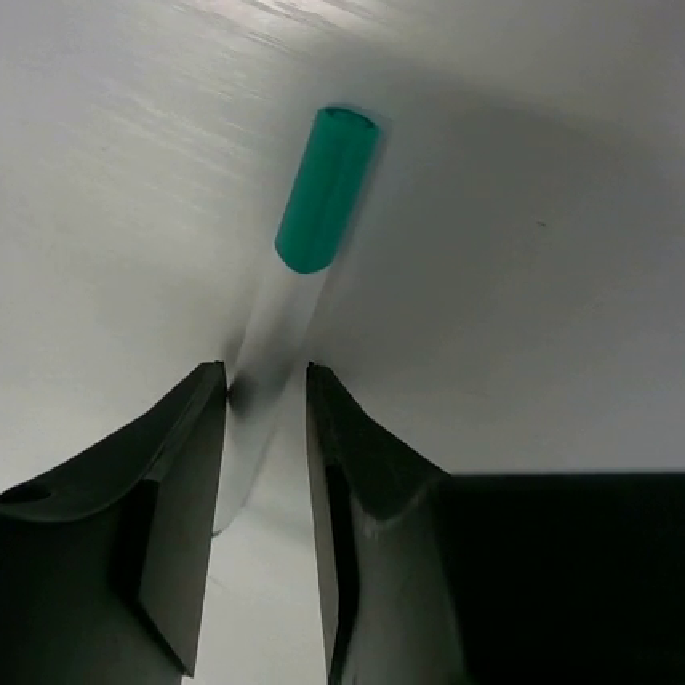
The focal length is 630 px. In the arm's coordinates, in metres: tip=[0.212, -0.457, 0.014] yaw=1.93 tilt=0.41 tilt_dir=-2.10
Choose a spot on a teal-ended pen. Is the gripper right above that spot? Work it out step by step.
Teal-ended pen: pixel (343, 136)
Spot straight below the gripper: (264, 376)
Offset right in the picture ≈ 0.017 m
Offset up in the picture ≈ 0.060 m
Picture right, in the arm's axes = (cos(yaw), sin(yaw)) = (cos(1.93), sin(1.93)) = (-0.352, 0.936)
Picture up, in the arm's axes = (-sin(yaw), cos(yaw)) = (-0.936, -0.352)
Move = offset right × picture right + offset up × picture up = 0.017 × (-0.352, 0.936) + 0.060 × (-0.936, -0.352) = (-0.062, -0.005) m
Goal = tip + move = (0.212, -0.457) + (-0.062, -0.005) = (0.150, -0.462) m
Distance to move = √((-0.062)² + (-0.005)²) = 0.062 m
Lined up (within 0.02 m)? 0.062 ≥ 0.02, so no
